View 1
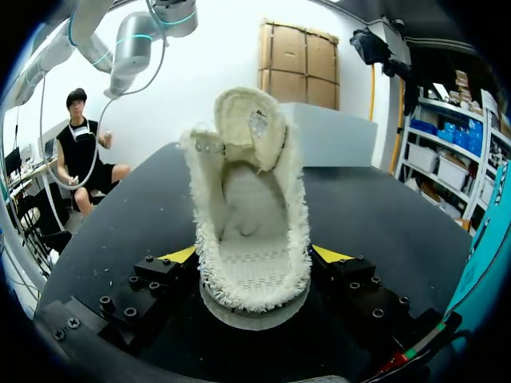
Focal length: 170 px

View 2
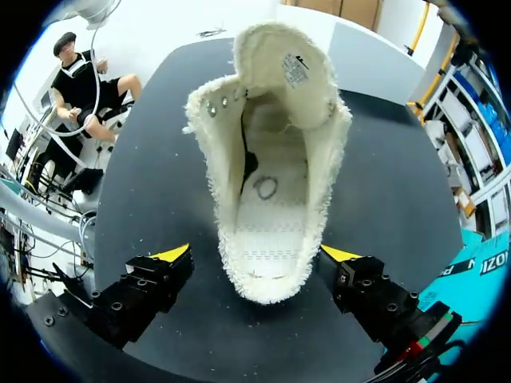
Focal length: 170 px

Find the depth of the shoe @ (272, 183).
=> 0.163m
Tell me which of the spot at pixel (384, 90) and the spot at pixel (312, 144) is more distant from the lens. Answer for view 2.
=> the spot at pixel (384, 90)
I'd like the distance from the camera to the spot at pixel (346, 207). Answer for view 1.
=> 0.219m
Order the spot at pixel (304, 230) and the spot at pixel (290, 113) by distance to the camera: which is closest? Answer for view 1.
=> the spot at pixel (304, 230)
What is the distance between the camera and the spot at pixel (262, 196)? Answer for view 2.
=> 0.158m
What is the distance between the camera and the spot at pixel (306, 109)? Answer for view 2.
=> 0.116m
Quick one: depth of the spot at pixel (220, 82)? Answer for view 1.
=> 1.239m
